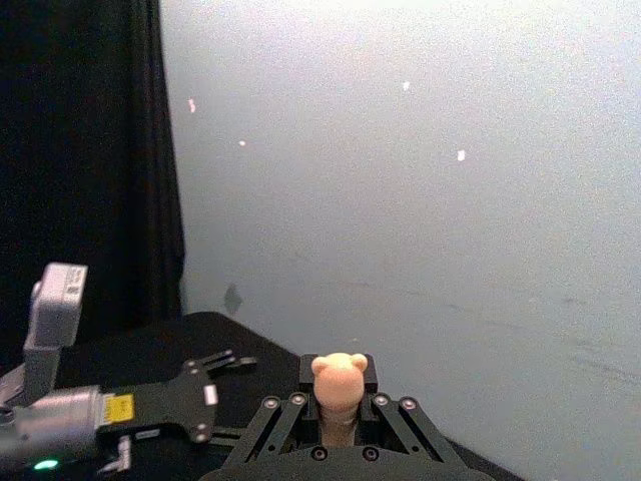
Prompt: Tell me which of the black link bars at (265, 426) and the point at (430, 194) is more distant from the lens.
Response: The farther one is the point at (430, 194).

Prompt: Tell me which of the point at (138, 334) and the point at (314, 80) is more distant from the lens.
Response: The farther one is the point at (138, 334).

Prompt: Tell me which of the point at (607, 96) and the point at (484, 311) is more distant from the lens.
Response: The farther one is the point at (484, 311).

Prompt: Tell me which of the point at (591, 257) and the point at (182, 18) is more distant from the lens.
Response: The farther one is the point at (182, 18).

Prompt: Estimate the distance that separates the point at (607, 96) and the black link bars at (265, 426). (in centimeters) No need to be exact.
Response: Around 41cm, point to point.

